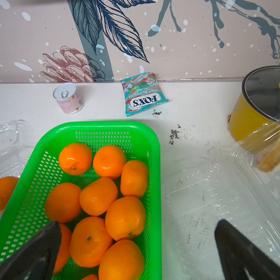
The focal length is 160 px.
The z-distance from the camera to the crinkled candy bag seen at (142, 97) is 491 mm.
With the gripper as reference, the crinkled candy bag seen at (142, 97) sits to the right.
